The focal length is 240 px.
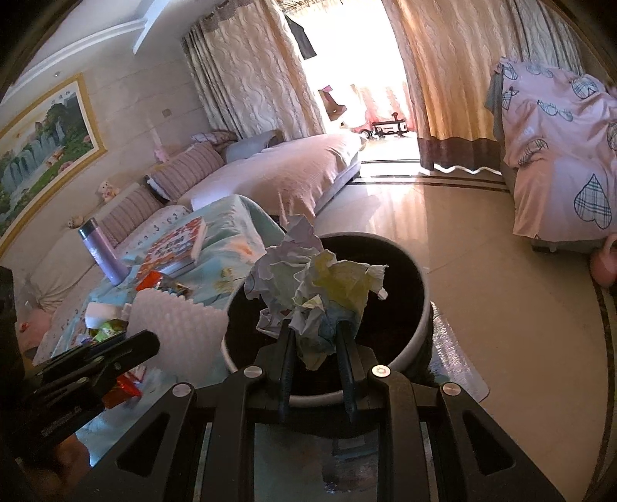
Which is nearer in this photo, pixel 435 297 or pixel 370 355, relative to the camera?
pixel 370 355

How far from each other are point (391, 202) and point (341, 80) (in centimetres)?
237.0

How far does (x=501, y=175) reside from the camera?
1.22 m

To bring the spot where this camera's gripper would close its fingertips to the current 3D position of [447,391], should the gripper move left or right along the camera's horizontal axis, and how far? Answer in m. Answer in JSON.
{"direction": "right", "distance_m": 0.044}

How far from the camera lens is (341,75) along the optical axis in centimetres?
238.5

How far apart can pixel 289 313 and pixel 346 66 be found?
338.1 cm

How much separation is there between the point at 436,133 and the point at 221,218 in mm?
1591

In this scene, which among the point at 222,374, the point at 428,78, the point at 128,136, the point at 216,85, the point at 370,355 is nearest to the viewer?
the point at 370,355

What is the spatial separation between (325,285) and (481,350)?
683 mm

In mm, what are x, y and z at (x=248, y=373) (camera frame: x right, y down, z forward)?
(-23, 38, 76)

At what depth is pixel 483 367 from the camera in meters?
0.49

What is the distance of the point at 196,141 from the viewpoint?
210.4 cm

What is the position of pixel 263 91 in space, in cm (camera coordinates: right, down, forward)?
(-46.5, -162.3, 174.7)

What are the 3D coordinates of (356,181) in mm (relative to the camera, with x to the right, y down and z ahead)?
(330, -638, 1706)

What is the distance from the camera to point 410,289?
21.1 centimetres

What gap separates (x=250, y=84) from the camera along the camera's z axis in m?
1.74

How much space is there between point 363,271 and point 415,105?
1699 millimetres

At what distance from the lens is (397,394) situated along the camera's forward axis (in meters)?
0.07

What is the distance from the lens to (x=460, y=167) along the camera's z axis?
56.11 inches

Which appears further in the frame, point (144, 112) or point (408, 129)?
point (408, 129)

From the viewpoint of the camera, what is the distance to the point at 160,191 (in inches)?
67.85

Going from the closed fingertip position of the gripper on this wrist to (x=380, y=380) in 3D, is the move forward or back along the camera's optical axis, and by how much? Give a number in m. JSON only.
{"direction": "back", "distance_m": 0.057}

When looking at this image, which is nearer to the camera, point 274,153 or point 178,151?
point 274,153

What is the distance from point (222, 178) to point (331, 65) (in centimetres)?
233.0

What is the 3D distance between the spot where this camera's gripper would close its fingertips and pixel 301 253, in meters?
0.05

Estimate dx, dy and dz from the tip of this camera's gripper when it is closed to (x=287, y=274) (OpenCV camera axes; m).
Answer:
(-0.016, -0.031, 0.007)

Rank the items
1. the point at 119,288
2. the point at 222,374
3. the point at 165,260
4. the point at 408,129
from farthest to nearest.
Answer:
1. the point at 408,129
2. the point at 119,288
3. the point at 165,260
4. the point at 222,374
